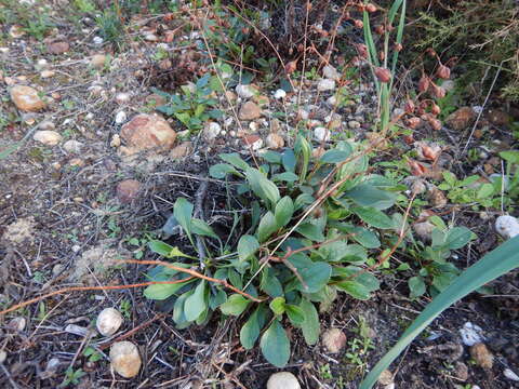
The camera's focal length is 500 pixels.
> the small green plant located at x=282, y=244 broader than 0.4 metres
No.
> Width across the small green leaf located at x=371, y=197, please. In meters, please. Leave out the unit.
0.021
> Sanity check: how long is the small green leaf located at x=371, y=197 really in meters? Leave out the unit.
0.051
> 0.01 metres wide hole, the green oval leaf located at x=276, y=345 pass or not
No.
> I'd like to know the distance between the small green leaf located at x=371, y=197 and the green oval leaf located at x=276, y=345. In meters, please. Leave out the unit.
0.174
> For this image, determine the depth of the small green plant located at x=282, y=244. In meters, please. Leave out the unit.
0.502
